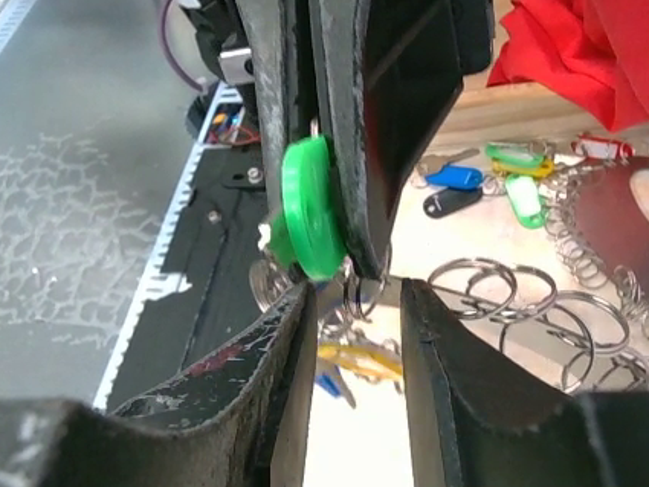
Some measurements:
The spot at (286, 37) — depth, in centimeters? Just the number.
10.8
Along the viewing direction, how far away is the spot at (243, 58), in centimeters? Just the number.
17.6
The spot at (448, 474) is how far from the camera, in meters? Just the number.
0.074
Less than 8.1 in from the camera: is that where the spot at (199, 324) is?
Nope.
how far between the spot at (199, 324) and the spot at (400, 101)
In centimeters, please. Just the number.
36.6
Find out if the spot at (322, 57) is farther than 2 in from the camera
Yep.
